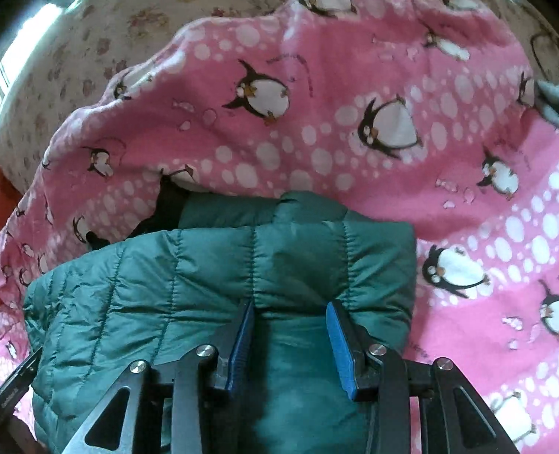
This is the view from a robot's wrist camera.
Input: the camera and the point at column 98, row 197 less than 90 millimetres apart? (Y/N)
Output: N.
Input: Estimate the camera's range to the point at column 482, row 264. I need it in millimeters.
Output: 124 millimetres.
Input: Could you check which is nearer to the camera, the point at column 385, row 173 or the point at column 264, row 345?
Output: The point at column 264, row 345.
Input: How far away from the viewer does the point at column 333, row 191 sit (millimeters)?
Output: 178 millimetres.
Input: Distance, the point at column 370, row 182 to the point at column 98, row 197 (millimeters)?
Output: 284 millimetres.
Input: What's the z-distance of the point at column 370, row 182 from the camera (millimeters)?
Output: 169 millimetres.
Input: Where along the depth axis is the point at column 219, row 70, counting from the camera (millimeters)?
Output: 143 millimetres.
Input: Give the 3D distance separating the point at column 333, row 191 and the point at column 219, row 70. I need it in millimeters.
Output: 133 millimetres.
